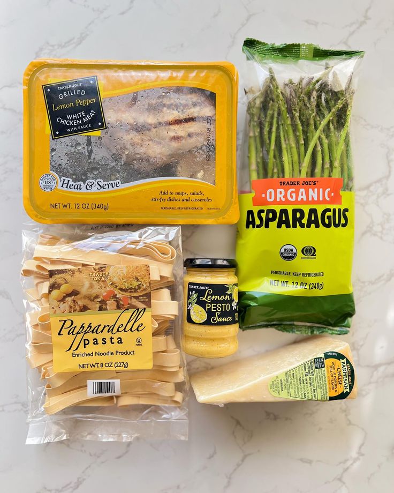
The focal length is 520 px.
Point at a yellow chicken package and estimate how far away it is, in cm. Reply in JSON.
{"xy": [129, 141], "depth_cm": 55.3}
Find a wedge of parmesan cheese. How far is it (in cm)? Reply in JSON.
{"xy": [282, 375], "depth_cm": 53.1}
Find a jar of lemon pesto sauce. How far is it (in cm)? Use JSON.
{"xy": [211, 307], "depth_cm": 52.7}
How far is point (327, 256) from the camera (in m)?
0.559
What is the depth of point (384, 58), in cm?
60.2
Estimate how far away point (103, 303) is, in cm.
52.7
